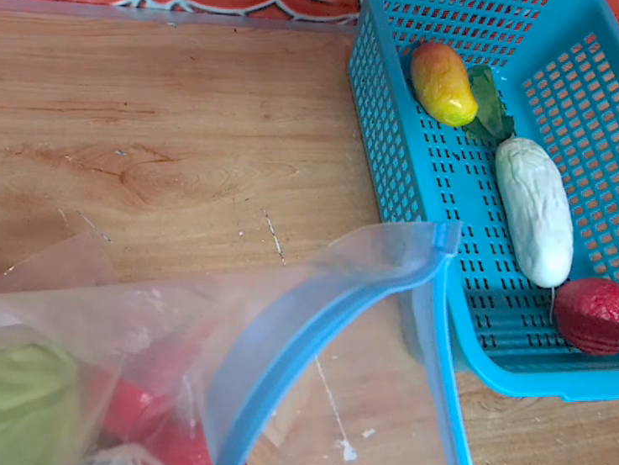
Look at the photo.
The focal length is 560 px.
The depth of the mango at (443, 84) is 55 cm.
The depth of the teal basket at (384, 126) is 48 cm.
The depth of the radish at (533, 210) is 52 cm.
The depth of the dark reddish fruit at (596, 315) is 49 cm.
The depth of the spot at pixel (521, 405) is 49 cm.
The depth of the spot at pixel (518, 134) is 62 cm.
